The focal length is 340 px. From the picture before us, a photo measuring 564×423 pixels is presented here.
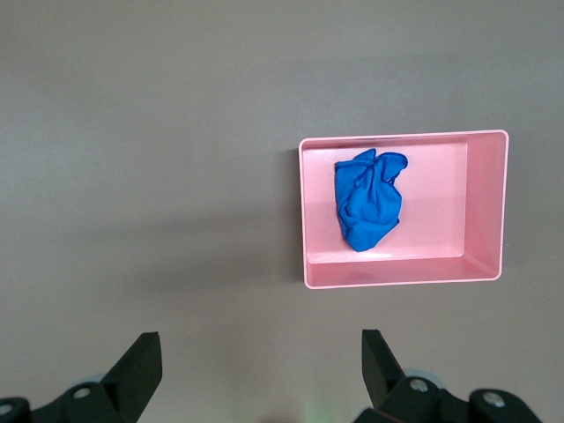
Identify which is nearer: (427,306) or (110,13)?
(110,13)

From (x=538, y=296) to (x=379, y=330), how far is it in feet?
1.048

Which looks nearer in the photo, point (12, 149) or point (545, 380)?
point (12, 149)

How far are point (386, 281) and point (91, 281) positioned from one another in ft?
1.826

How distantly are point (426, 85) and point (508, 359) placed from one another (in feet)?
1.864

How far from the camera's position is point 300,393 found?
0.703 m

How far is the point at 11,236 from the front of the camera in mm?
648

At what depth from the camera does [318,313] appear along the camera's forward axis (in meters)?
0.673

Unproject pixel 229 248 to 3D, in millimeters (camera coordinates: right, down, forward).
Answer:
(-104, 67, 650)

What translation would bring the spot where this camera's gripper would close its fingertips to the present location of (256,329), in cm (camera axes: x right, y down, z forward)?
(-4.3, 17.2, 51.5)

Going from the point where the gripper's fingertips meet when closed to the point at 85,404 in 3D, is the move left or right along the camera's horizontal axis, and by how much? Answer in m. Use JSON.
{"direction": "left", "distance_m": 0.047}

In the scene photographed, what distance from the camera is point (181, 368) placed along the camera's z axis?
694 millimetres

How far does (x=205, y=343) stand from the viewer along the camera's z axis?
0.684 meters

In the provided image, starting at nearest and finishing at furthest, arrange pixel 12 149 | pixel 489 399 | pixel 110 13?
pixel 489 399, pixel 110 13, pixel 12 149

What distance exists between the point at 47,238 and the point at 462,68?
827 mm

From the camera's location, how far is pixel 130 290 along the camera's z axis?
665 millimetres

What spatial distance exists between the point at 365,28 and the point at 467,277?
0.458m

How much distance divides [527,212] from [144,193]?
2.361 ft

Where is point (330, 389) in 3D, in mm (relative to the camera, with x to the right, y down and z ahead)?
(97, 365, 701)

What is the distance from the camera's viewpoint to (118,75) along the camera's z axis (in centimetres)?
59.8

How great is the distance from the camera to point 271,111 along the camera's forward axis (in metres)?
0.607

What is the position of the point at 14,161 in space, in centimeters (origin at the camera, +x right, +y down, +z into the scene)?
(-49.8, -9.5, 62.4)

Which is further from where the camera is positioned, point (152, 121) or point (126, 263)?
point (126, 263)

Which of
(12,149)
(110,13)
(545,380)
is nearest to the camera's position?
(110,13)

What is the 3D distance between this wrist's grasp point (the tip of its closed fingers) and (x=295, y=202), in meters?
0.479

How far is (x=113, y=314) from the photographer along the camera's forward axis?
67.4cm

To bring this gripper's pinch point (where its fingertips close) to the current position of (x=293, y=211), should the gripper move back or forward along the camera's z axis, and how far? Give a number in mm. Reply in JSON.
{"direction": "forward", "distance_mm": 474}
